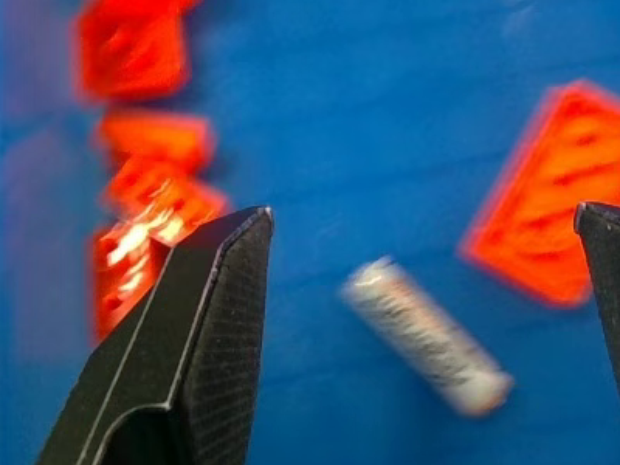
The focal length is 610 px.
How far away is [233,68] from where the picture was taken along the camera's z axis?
18.7cm

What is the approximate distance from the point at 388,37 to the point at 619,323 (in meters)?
0.129

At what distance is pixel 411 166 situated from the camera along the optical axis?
0.577 ft

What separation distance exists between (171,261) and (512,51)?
0.483 feet

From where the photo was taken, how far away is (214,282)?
73mm

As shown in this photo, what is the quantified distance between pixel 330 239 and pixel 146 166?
5.5 cm

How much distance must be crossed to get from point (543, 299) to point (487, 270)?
0.053ft

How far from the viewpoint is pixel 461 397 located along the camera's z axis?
6.00 inches

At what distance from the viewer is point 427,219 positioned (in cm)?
17.0

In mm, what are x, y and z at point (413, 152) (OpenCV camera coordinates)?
(30, -24, 177)

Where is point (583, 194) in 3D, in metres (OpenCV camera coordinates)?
(0.075, -0.010, 0.164)

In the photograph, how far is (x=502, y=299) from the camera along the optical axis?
16.1cm

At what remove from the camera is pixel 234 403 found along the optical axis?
2.95 inches

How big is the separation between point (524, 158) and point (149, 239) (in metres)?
0.106

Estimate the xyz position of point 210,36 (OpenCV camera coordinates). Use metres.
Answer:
(-0.032, -0.062, 0.190)

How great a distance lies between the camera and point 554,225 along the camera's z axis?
0.533 feet

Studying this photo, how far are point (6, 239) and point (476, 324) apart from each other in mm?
112

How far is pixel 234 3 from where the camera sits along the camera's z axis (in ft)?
0.637
